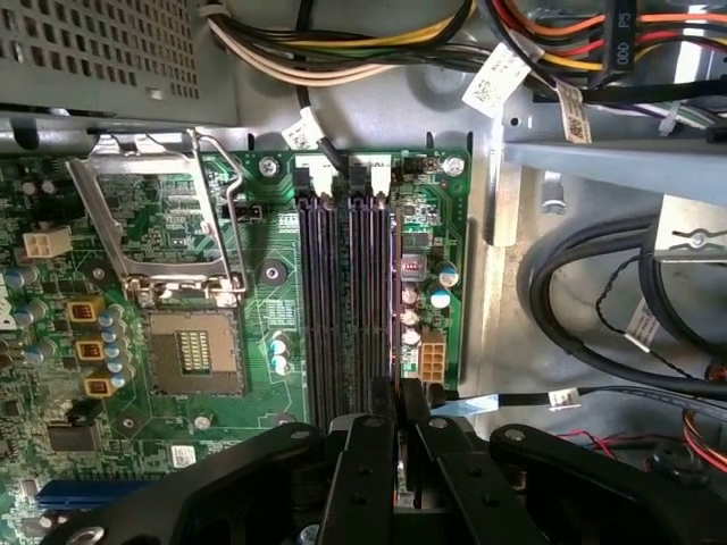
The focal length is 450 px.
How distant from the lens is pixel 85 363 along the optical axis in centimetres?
20.1

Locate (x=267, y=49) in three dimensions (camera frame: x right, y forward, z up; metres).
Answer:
(-0.034, 0.157, 0.080)

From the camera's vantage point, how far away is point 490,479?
0.088 m

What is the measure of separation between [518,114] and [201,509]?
0.164m

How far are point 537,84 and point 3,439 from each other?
0.285 meters

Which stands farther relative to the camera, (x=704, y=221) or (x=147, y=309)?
(x=147, y=309)

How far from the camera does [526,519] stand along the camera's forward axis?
7.4 cm

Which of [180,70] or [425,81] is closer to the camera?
[180,70]

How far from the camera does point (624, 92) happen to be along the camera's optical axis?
0.147 metres

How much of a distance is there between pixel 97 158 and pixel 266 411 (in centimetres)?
12.7

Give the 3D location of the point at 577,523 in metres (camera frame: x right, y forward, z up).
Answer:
(0.045, 0.094, -0.052)

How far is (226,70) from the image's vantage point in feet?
0.542

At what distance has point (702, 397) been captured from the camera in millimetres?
182

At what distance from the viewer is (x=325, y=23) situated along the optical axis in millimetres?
167

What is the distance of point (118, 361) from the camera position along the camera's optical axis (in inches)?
7.72

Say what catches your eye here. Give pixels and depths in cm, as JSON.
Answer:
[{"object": "empty CPU socket", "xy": [193, 346], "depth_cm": 19.8}]

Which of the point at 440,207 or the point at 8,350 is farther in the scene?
the point at 8,350

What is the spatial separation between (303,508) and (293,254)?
0.102 m
